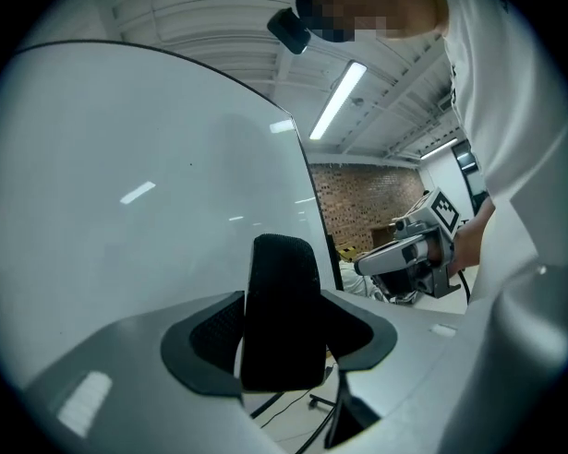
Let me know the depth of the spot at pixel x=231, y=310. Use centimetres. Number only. 7.0
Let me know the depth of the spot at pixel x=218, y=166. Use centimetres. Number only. 23.2
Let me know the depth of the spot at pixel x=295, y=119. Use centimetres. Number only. 187.1
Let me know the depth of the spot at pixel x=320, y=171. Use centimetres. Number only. 262.9
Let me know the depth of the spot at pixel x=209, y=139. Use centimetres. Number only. 22.7
